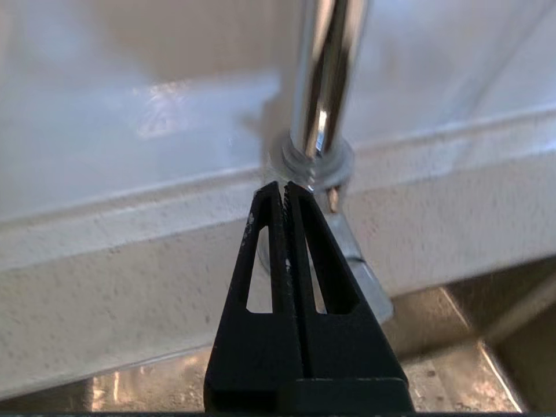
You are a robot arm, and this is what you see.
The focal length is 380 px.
Tell me if the point at <537, 54> is nearer to the camera than 500mm. Yes.
Tell me if the point at <205, 149> is nearer to the camera than 400mm. Yes.
Tell me if the point at <518, 46> is nearer to the camera than 510mm. Yes.
Tell me if the point at <173, 337> is nearer to the camera than 560mm. Yes.
